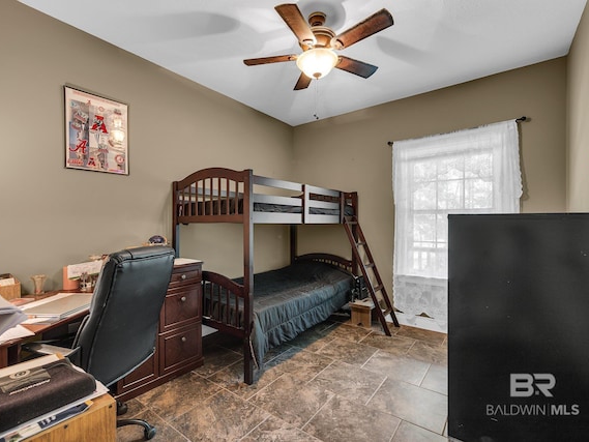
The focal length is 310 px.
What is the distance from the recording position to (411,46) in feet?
8.62

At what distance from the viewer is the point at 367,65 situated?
231 centimetres

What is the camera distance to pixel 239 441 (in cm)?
177

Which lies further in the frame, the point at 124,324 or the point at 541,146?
the point at 541,146

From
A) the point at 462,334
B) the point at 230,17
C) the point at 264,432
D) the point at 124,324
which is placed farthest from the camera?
the point at 230,17

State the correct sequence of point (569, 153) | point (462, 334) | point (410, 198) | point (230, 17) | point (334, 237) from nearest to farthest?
point (462, 334) < point (230, 17) < point (569, 153) < point (410, 198) < point (334, 237)

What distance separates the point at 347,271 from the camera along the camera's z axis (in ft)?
13.1

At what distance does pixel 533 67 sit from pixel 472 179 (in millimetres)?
1125

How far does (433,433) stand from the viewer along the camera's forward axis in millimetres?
1891

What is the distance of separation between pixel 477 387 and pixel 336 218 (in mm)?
2866

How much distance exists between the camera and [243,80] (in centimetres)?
319

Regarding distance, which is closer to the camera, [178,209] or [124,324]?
[124,324]

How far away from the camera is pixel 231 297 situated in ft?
8.97

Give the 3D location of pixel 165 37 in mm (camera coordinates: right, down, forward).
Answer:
(-1041, -1469, 2456)

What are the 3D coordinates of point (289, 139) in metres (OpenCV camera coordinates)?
(-0.09, -1.23, 4.70)

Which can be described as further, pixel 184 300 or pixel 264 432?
pixel 184 300

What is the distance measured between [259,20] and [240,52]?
0.46 metres

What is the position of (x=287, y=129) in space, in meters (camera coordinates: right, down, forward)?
(-0.12, -1.36, 4.65)

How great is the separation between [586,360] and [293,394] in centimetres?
183

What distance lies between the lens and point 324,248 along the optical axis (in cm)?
433

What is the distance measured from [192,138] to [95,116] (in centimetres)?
94

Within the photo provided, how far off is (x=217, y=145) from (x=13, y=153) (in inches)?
72.6

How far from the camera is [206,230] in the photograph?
10.9ft
